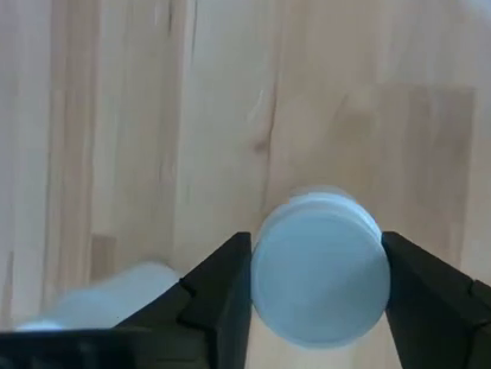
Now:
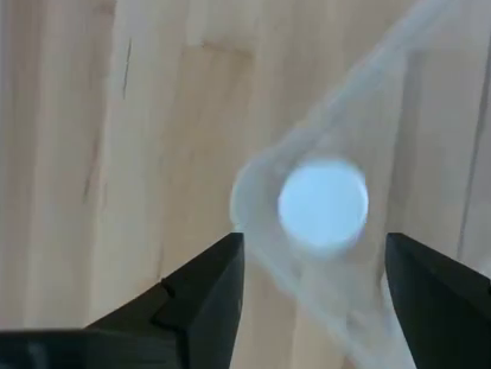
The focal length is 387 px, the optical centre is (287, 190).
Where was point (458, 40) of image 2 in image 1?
out of view
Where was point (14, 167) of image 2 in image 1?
[73, 2]
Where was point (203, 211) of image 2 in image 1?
[331, 28]
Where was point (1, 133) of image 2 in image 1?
out of view
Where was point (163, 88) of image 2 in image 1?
out of view
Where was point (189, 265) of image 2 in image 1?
on the gripper
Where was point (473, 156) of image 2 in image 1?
out of view
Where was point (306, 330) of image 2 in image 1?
[486, 181]
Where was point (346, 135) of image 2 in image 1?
out of view
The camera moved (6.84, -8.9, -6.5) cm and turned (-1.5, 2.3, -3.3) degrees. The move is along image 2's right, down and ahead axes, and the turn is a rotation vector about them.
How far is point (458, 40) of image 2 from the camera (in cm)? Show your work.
In image 1: out of view, so can't triangulate
Estimated depth ≈ 21.6 cm
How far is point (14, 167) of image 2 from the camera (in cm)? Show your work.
In image 1: (73, 2)
Lens distortion: small
With the camera's turn undone = (73, 2) rotated by (1.5, -2.3, 3.3) degrees = (61, -28)
Disparity in y = -28 - 167 = -195 px
Pixels from centre = -28 - 190 = -218 px
Depth = (focal length · move down - pixels from centre · move ahead) / disparity = (387 · (-8.9) - (-218) · (-6.5)) / (-195) = (-3444.3 - 1417) / (-195) = -4861.3 / (-195) = 24.9 cm
